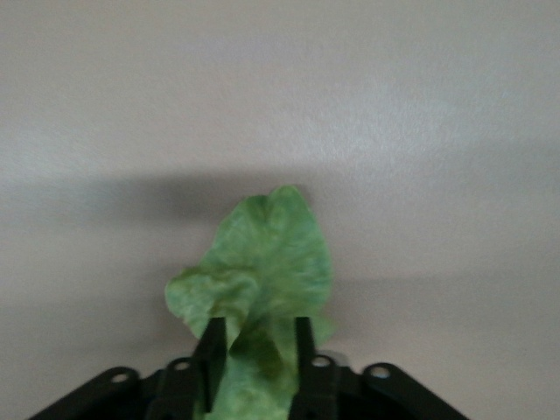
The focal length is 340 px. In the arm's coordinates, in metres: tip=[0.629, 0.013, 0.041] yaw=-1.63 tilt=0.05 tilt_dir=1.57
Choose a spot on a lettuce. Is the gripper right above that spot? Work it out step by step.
Lettuce: pixel (259, 285)
Where the gripper would land: (259, 334)
Offset right in the picture: about 0.000 m
Offset up in the picture: about 0.023 m
Picture right, in the arm's axes = (cos(yaw), sin(yaw)) = (cos(-1.63), sin(-1.63)) = (-0.059, -0.998)
Picture up, in the arm's axes = (-sin(yaw), cos(yaw)) = (0.998, -0.059)
Move = offset right * picture right + offset up * picture up = 0.000 * (-0.059, -0.998) + 0.023 * (0.998, -0.059) = (0.023, -0.001) m
Target = tip + move = (0.629, 0.013) + (0.023, -0.001) = (0.652, 0.012) m
Distance to move = sqrt(0.023^2 + (-0.001)^2) = 0.023 m
Lined up (within 0.02 m)? 0.023 >= 0.02, so no
